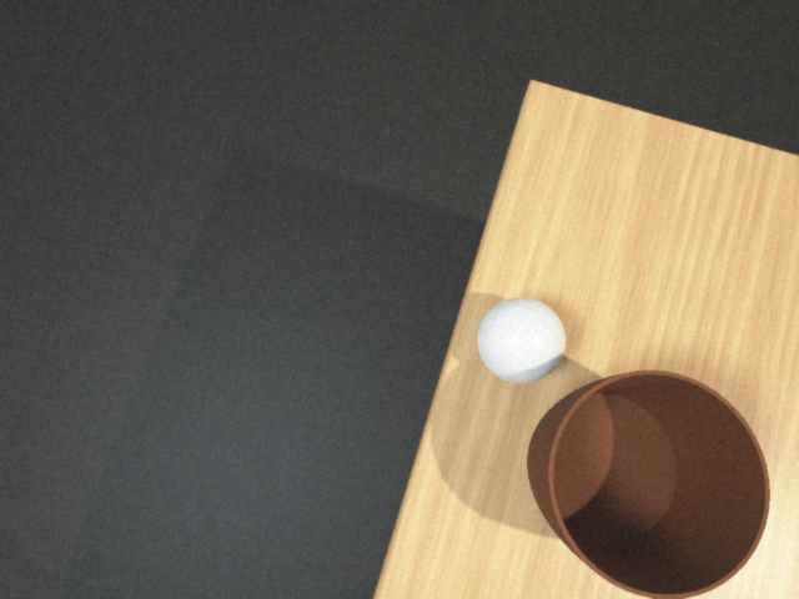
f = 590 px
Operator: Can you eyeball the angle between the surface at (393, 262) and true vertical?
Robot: 90 deg
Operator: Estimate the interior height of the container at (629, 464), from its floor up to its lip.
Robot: 8.6 cm
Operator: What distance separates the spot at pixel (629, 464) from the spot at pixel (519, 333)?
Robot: 12.6 cm
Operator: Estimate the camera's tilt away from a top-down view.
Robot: 11 deg
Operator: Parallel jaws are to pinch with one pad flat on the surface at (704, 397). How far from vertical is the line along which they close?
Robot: 88 deg
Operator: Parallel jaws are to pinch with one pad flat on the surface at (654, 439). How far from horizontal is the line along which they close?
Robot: 90 deg
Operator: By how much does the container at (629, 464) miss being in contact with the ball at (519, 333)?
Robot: 1.7 cm
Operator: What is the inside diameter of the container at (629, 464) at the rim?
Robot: 11.2 cm
